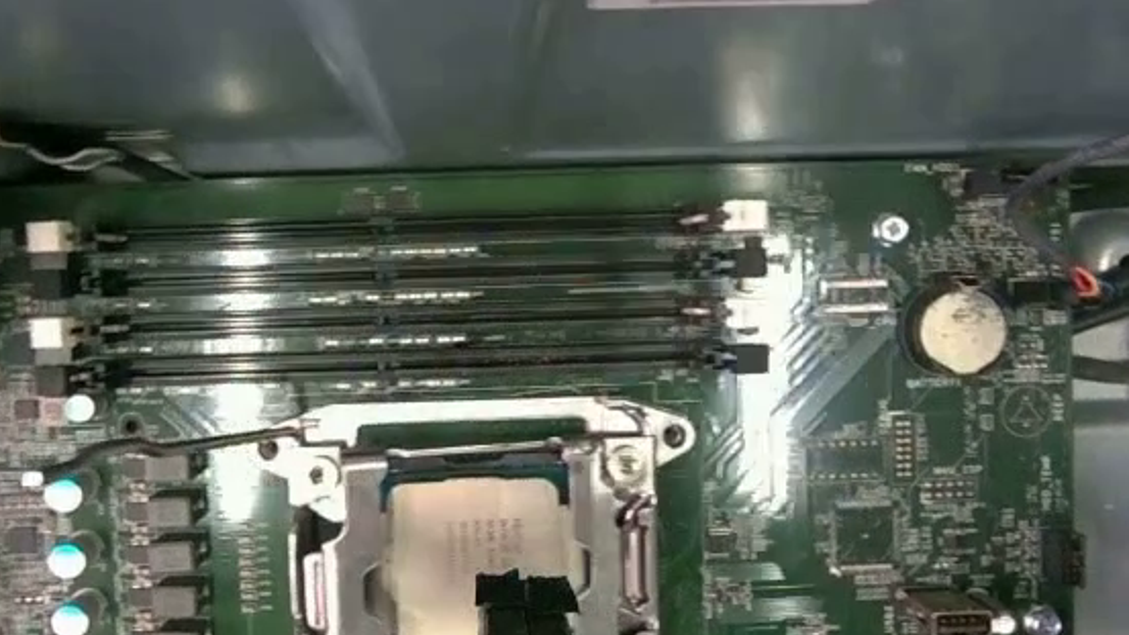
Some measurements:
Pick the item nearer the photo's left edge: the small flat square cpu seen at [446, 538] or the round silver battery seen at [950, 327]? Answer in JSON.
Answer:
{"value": "the small flat square cpu"}
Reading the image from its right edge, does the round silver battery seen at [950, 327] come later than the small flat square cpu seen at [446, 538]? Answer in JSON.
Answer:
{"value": "no"}
